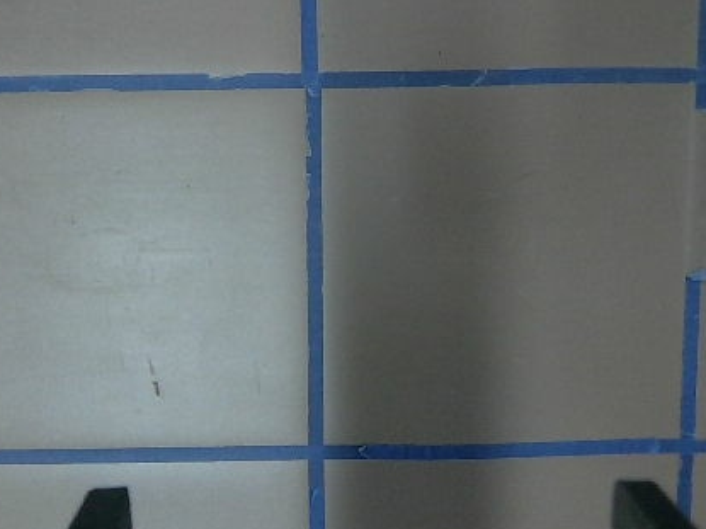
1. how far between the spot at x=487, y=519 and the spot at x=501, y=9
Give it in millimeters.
331mm
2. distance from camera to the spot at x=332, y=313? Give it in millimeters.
508mm
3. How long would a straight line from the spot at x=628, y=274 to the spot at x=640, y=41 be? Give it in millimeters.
146mm
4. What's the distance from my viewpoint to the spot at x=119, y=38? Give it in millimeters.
468mm
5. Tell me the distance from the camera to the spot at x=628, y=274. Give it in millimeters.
515mm
